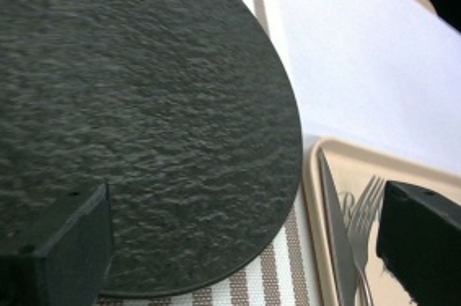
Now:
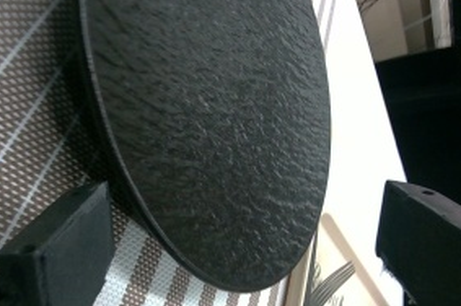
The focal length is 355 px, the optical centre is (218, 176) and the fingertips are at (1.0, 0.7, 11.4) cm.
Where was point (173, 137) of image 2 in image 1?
[73, 177]
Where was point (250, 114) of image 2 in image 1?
[166, 103]
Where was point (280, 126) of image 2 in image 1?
[214, 91]
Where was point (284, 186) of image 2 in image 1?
[244, 147]
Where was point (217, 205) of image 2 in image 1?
[155, 214]
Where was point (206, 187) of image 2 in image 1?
[135, 204]
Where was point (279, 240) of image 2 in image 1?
[254, 206]
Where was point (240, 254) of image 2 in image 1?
[200, 247]
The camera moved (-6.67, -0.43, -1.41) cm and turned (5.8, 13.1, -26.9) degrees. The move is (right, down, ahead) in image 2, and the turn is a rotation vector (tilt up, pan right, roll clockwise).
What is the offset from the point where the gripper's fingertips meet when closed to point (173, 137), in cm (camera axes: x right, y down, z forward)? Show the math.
Match in image 1: (73, 177)
Lens distortion: small
Without the rotation = (73, 177) rotated by (-5.8, -13.1, 26.9) degrees = (-20, 120)
Parallax in x = -20 - 173 = -193 px
Pixels from centre = -20 - 218 = -238 px
Depth = (focal length × move right - pixels from centre × move ahead) / parallax = (355 × (-6.67) - (-238) × (-1.41)) / (-193) = (-2367.85 - 335.58) / (-193) = -2703.43 / (-193) = 14.0 cm
Right of the camera = (x - centre x) × depth / focal length = (173 - 218) × 14.0 / 355 = -1.8 cm
Down from the camera = (y - centre y) × depth / focal length = (137 - 176) × 14.0 / 355 = -1.5 cm
Offset = (right, down, depth) - fingertips = (-1.8, -1.5, 14.0) - (1.0, 0.7, 11.4) = (-2.8, -2.2, 2.6) cm
Between the fingers? no
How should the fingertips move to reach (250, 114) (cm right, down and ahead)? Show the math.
Match in image 1: (166, 103)
Lens distortion: small
Without the rotation = (166, 103) rotated by (-5.8, -13.1, 26.9) degrees = (116, 101)
Parallax in x = 116 - 250 = -134 px
Pixels from centre = 116 - 218 = -102 px
Depth = (focal length × move right - pixels from centre × move ahead) / parallax = (355 × (-6.67) - (-102) × (-1.41)) / (-134) = (-2367.85 - 143.82) / (-134) = -2511.67 / (-134) = 18.7 cm
Right of the camera = (x - centre x) × depth / focal length = (250 - 218) × 18.7 / 355 = 1.7 cm
Down from the camera = (y - centre y) × depth / focal length = (114 - 176) × 18.7 / 355 = -3.3 cm
Offset = (right, down, depth) - fingertips = (1.7, -3.3, 18.7) - (1.0, 0.7, 11.4) = (0.7, -4.0, 7.3) cm
Between the fingers? no
